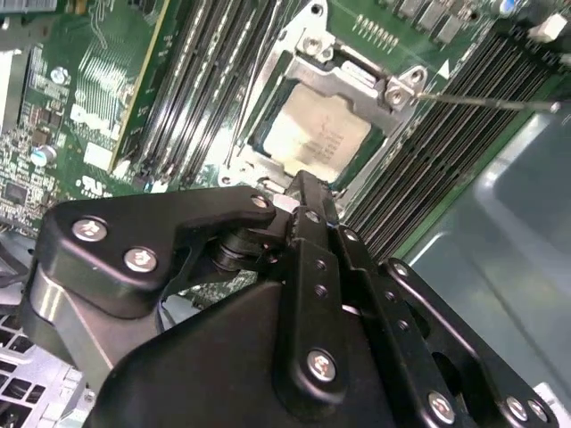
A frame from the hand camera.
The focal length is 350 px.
### Please compare the spot at pixel <201, 242> and the spot at pixel <126, 255> and say which is nearer to the camera.
the spot at pixel <126, 255>

### How far off is the spot at pixel <57, 338> from whoever took this picture (inches)?
2.9 in

### depth of the spot at pixel <99, 259>
Answer in inches.
2.5 in

### What depth does the camera see the spot at pixel <247, 296> at (inches)?
3.1 in

### Could you estimate how far the spot at pixel <355, 394> is from the camera (inches)?
2.7 in

### I want to know how far the spot at pixel <36, 283> is from the camera. Answer in inches.
2.8 in

